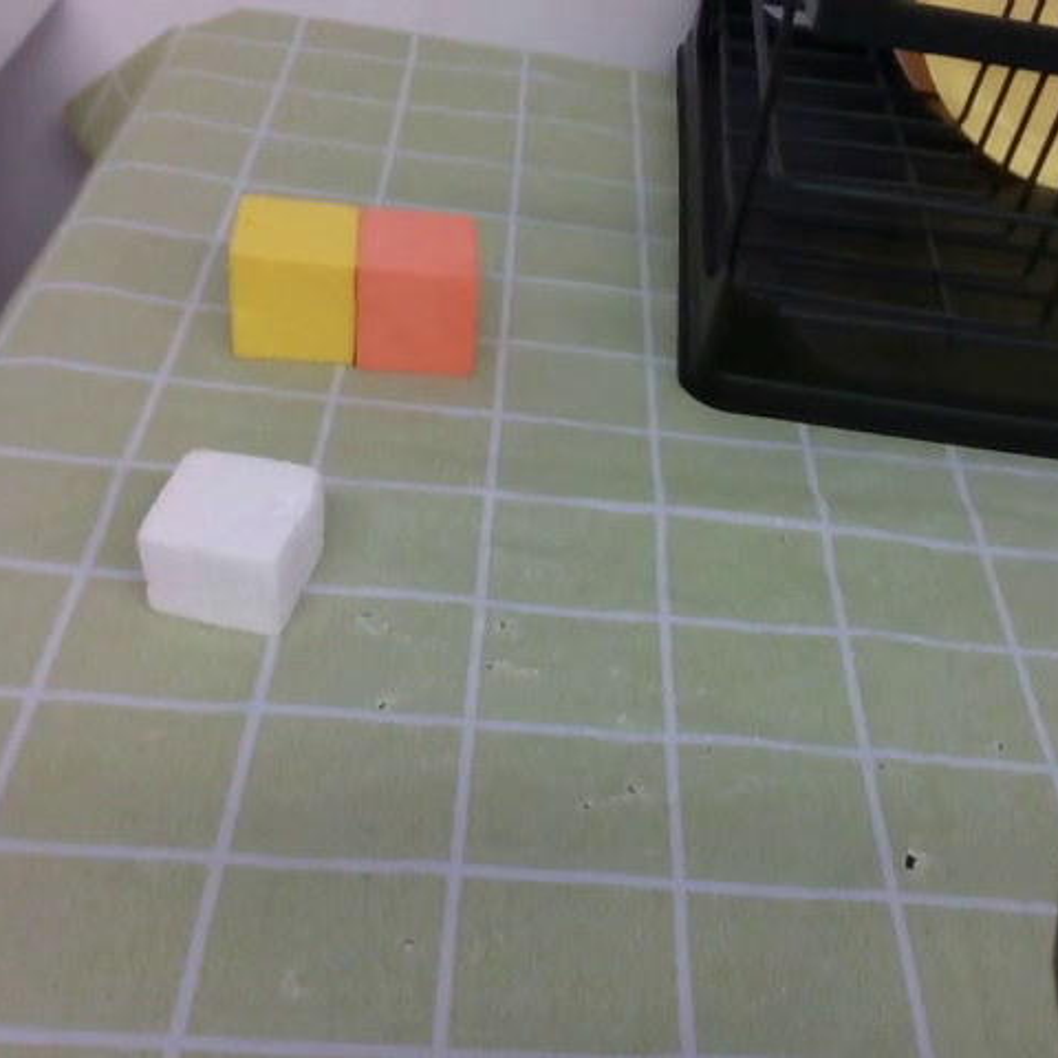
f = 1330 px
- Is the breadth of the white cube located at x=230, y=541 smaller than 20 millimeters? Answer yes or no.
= no
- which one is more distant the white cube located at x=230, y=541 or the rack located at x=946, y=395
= rack
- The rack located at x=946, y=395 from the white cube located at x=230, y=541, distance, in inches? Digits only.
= 8.9
